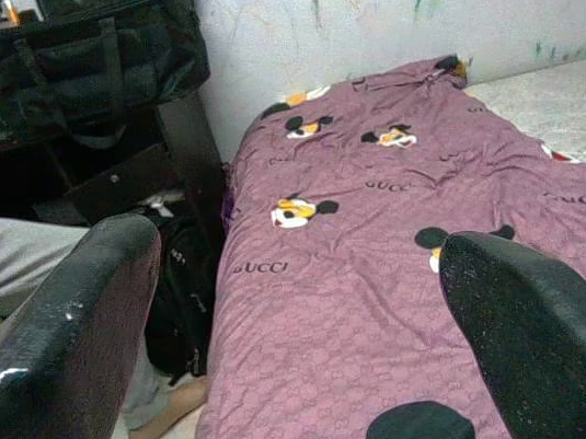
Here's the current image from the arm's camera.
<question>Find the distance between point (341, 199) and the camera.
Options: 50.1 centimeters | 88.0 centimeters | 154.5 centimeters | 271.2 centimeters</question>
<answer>88.0 centimeters</answer>
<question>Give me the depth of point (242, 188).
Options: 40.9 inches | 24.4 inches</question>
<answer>40.9 inches</answer>
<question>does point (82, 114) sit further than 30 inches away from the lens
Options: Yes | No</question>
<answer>Yes</answer>
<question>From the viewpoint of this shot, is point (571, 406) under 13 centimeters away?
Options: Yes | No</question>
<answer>Yes</answer>
